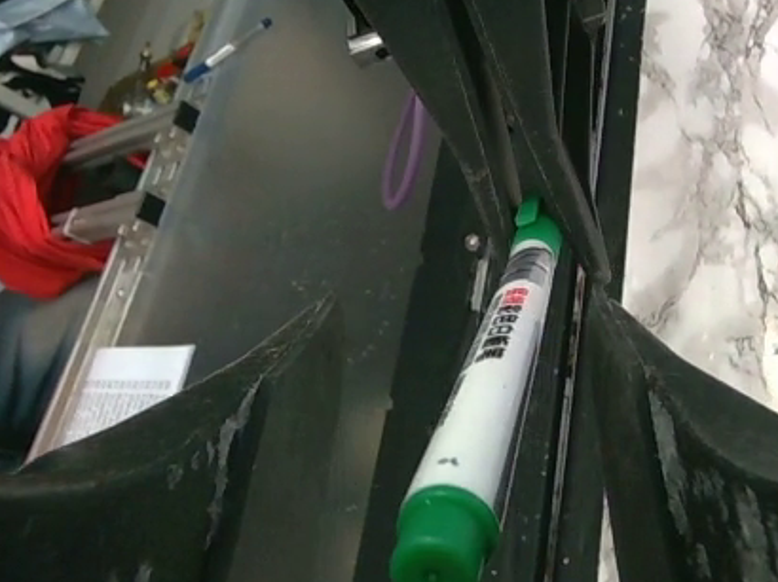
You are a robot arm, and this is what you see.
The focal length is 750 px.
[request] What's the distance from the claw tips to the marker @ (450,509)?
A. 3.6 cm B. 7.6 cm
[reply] B
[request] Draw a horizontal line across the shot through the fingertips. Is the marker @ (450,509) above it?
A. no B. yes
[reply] A
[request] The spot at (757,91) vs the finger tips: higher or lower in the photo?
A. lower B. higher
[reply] B
